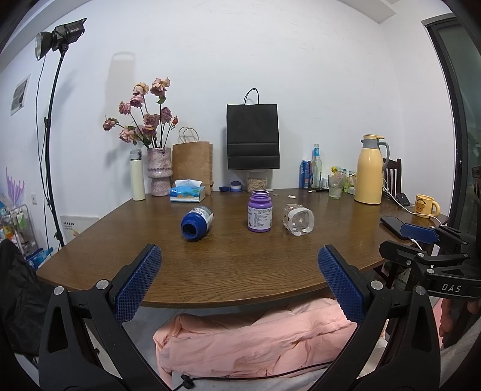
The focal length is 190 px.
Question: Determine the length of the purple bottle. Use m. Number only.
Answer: 0.104

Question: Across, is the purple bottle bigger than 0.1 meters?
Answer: No.

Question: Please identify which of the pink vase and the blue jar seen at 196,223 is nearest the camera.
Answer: blue jar

